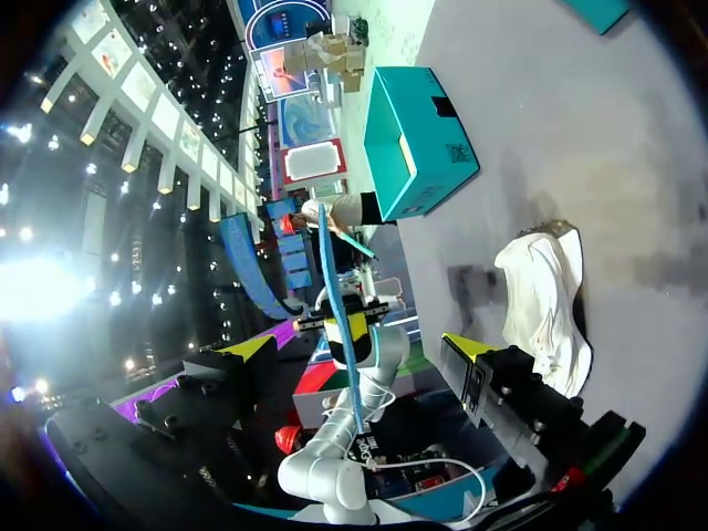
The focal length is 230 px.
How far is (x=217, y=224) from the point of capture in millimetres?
6780

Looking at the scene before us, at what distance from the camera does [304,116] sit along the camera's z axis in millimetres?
6650

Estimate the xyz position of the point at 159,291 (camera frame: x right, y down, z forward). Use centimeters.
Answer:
(-504.0, 93.4, 430.0)

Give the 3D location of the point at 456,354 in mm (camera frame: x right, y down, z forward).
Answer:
(44, 46, 94)

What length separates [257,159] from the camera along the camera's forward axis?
782.7 centimetres

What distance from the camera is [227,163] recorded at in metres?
6.851

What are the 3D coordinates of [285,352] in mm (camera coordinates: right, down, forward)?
(-2524, 3373, 7343)

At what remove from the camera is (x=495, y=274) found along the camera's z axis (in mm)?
424

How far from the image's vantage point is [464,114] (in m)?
0.381

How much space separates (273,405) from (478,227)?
7964 millimetres

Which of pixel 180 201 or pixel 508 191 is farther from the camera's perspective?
pixel 180 201

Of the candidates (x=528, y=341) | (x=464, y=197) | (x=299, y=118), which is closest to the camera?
(x=528, y=341)

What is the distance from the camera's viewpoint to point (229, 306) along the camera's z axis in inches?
273.35

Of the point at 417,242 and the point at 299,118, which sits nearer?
the point at 417,242

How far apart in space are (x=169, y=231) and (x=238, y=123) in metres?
4.972

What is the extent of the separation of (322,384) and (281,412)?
8.305 ft

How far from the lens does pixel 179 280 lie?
5090 mm

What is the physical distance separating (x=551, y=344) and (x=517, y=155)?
0.279m

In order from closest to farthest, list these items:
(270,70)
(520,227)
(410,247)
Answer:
(520,227)
(410,247)
(270,70)

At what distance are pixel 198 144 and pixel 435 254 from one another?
810.4cm

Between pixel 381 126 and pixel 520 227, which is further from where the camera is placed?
pixel 381 126

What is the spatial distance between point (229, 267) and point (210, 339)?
2555mm

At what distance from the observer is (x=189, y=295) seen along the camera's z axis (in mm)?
5378
